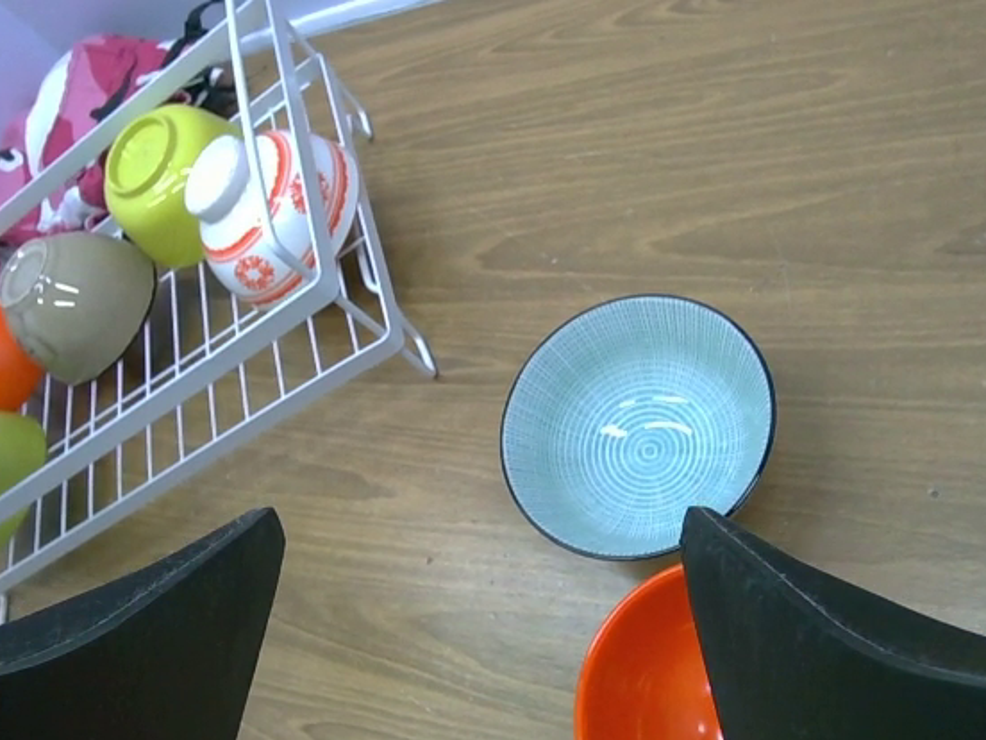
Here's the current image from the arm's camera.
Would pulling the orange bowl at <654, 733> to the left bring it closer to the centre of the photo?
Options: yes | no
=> yes
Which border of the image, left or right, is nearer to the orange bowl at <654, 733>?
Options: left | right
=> right
